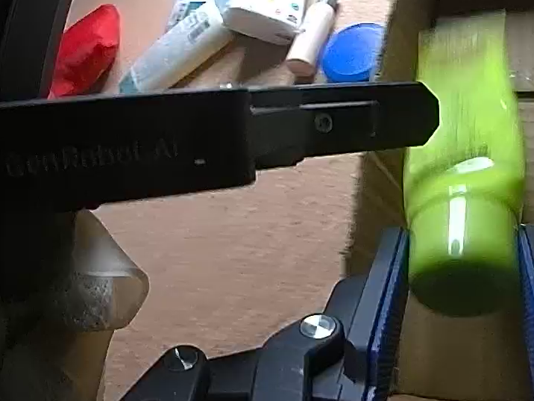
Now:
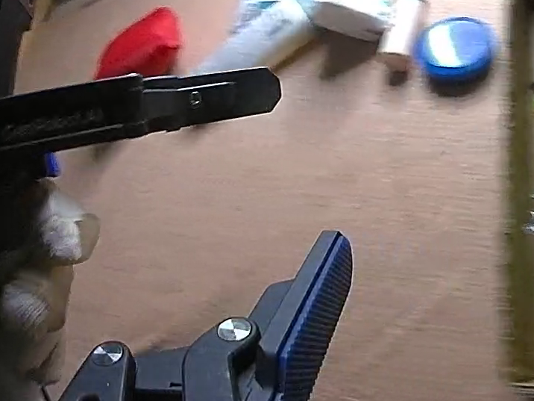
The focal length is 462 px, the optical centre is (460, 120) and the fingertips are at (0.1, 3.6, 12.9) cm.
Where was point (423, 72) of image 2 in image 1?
[324, 78]
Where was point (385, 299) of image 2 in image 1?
[272, 303]
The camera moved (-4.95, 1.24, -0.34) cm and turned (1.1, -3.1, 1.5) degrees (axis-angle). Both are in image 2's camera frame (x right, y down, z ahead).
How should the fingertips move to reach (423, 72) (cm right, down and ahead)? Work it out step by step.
In image 1: (324, 78)
Lens distortion: small
With the camera's turn undone = (324, 78) rotated by (-1.1, 3.1, -1.5) degrees = (350, 91)
Disparity in x = 350 - 423 = -73 px
Pixels from centre = 350 - 460 = -110 px
Depth = (focal length * move right - pixels from centre * move ahead) / disparity = (462 * (-4.95) - (-110) * (-0.34)) / (-73) = (-2286.9 - 37.4) / (-73) = -2324.3 / (-73) = 31.8 cm
Right of the camera = (x - centre x) * depth / focal length = (423 - 460) * 31.8 / 462 = -2.5 cm
Down from the camera = (y - centre y) * depth / focal length = (72 - 120) * 31.8 / 462 = -3.3 cm
Offset = (right, down, depth) - fingertips = (-2.5, -3.3, 31.8) - (0.1, 3.6, 12.9) = (-2.6, -6.9, 18.9) cm
Would the fingertips close on that exact spot? no
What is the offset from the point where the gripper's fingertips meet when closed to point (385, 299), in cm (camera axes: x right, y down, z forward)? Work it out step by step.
In image 1: (272, 303)
Lens distortion: too large to triangulate
Depth ~ 23.8 cm
Right of the camera ~ -4.1 cm
Down from the camera ~ 9.8 cm
Offset = (right, down, depth) - fingertips = (-4.1, 9.8, 23.8) - (0.1, 3.6, 12.9) = (-4.2, 6.2, 10.9) cm
Would the fingertips close on that exact spot? no
